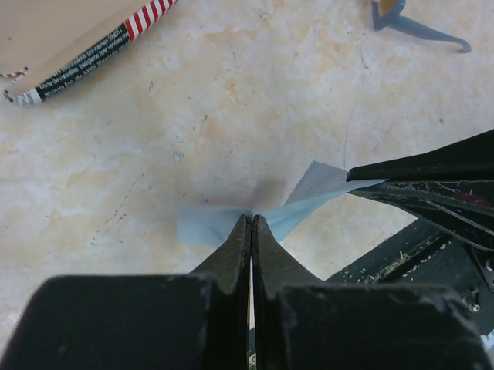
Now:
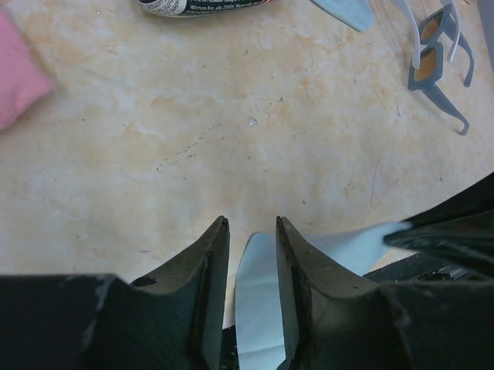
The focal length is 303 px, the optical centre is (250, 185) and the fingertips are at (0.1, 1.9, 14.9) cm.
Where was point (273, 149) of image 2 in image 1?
[209, 174]
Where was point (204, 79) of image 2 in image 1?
[114, 136]
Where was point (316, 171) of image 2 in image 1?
[267, 177]
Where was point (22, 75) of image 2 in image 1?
out of view
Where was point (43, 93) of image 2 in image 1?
out of view
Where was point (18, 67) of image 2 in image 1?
out of view
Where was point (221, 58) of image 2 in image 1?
[126, 104]
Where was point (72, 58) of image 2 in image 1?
out of view
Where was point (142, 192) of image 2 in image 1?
[83, 269]
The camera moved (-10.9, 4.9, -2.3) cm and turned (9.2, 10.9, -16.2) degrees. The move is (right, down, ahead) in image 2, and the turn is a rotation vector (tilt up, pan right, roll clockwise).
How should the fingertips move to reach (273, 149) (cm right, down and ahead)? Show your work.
In image 1: (209, 174)
Lens distortion: small
Corrected for the turn = (209, 174) rotated by (-9.2, -10.9, 16.2) degrees = (146, 203)
Shift in x = 146 - 273 = -127 px
Pixels from centre = 146 - 250 = -104 px
Depth = (focal length × move right - pixels from centre × move ahead) / shift = (303 × (-10.9) - (-104) × (-2.3)) / (-127) = (-3302.7 - 239.2) / (-127) = -3541.9 / (-127) = 27.9 cm
Right of the camera = (x - centre x) × depth / focal length = (273 - 250) × 27.9 / 303 = 2.1 cm
Down from the camera = (y - centre y) × depth / focal length = (149 - 185) × 27.9 / 303 = -3.3 cm
Offset = (right, down, depth) - fingertips = (2.1, -3.3, 27.9) - (0.1, 1.9, 14.9) = (2.0, -5.2, 13.0) cm
Between the fingers? no
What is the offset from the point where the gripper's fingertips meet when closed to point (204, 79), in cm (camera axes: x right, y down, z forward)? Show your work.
In image 1: (114, 136)
Lens distortion: small
Corrected for the turn = (114, 136) rotated by (-9.2, -10.9, 16.2) degrees = (57, 135)
Shift in x = 57 - 204 = -147 px
Pixels from centre = 57 - 250 = -193 px
Depth = (focal length × move right - pixels from centre × move ahead) / shift = (303 × (-10.9) - (-193) × (-2.3)) / (-147) = (-3302.7 - 443.9) / (-147) = -3746.6 / (-147) = 25.5 cm
Right of the camera = (x - centre x) × depth / focal length = (204 - 250) × 25.5 / 303 = -3.9 cm
Down from the camera = (y - centre y) × depth / focal length = (79 - 185) × 25.5 / 303 = -8.9 cm
Offset = (right, down, depth) - fingertips = (-3.9, -8.9, 25.5) - (0.1, 1.9, 14.9) = (-4.0, -10.8, 10.6) cm
Between the fingers? no
